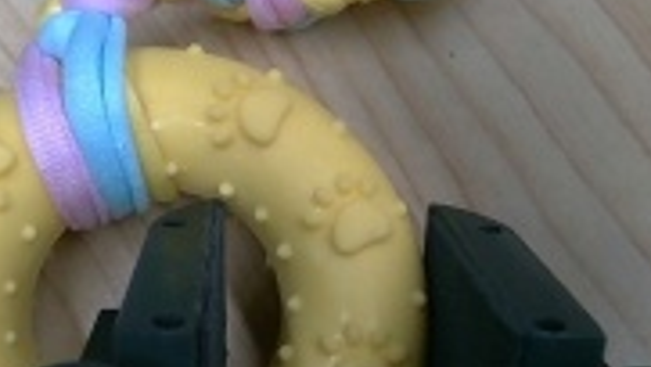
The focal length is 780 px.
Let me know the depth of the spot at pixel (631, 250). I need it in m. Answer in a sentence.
In camera coordinates, the spot at pixel (631, 250) has a depth of 0.117 meters.
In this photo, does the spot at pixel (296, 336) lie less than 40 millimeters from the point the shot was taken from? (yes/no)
No.
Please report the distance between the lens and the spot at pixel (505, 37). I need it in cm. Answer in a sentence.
The estimated depth of the spot at pixel (505, 37) from the camera is 12.6 centimeters.
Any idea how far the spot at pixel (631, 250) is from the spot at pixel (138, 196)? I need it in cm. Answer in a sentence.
The distance separating the spot at pixel (631, 250) and the spot at pixel (138, 196) is roughly 7.2 centimeters.
